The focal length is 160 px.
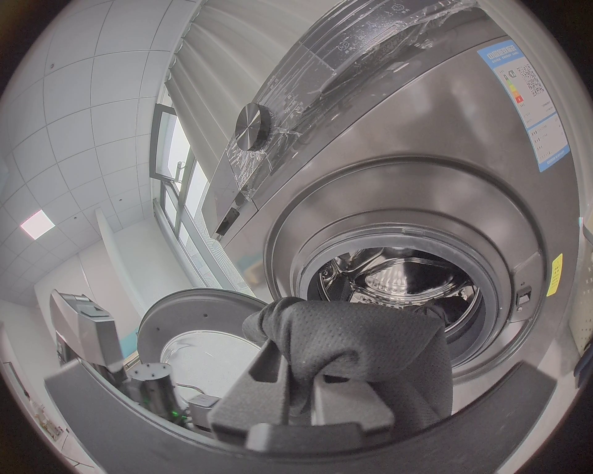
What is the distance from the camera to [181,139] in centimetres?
157.0

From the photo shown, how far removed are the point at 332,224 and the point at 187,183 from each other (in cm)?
251.3

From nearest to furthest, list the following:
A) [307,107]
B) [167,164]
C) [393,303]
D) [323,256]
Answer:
[307,107]
[323,256]
[393,303]
[167,164]

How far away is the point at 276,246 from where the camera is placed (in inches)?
10.43

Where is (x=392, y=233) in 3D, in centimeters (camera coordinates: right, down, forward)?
(9.7, -0.3, 14.9)

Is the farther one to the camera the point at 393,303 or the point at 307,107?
the point at 393,303

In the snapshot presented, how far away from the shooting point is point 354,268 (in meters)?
0.555

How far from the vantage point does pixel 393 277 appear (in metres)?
0.486

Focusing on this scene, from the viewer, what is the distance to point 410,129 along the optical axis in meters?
0.097

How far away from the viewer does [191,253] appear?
118.12 inches

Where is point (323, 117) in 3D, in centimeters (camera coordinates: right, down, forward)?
(2.5, -11.1, 12.8)

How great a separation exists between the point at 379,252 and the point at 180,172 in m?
2.557

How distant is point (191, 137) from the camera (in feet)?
3.537

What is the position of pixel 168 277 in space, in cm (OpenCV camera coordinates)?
(-280.9, 90.2, 287.1)

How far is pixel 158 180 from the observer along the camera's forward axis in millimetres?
2198

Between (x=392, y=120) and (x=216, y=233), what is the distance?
374 mm

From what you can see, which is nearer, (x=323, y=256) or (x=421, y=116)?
(x=421, y=116)

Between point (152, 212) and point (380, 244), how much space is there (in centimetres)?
450.3

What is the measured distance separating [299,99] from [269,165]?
3.26 inches

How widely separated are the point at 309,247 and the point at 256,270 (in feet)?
0.518

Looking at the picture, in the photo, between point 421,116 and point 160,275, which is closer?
point 421,116

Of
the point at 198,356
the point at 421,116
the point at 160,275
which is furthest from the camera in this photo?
the point at 160,275

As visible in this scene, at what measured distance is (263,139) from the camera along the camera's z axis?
165 millimetres
